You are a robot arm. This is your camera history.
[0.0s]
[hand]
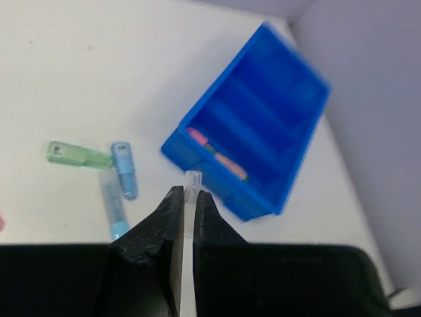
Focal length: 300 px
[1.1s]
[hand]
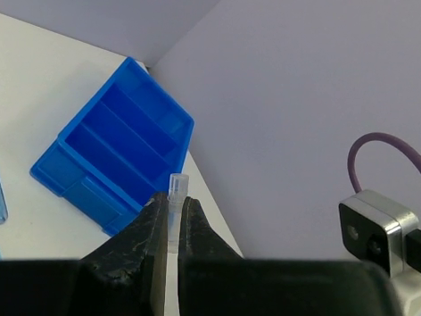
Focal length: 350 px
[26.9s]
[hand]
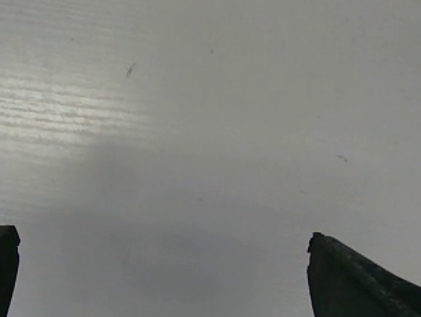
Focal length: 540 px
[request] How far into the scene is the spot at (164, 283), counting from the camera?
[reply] Approximately 321mm.
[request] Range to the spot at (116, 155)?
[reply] Approximately 313mm.
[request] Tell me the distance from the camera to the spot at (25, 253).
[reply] Approximately 303mm.
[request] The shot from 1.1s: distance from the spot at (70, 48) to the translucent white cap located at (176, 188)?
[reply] Approximately 681mm.
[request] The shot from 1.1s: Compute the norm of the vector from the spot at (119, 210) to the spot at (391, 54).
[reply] Approximately 589mm.
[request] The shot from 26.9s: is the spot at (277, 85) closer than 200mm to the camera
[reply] No.
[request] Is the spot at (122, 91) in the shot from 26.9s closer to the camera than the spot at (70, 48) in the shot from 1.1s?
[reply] Yes.
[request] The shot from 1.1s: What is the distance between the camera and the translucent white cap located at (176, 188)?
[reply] Approximately 145mm.
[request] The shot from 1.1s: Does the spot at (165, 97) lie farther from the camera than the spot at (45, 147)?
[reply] Yes.
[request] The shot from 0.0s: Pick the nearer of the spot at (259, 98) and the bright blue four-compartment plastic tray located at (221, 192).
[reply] The bright blue four-compartment plastic tray located at (221, 192).
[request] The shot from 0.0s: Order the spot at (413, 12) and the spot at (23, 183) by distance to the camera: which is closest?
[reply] The spot at (23, 183).
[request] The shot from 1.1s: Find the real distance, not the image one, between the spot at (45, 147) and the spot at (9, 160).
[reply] Approximately 69mm.
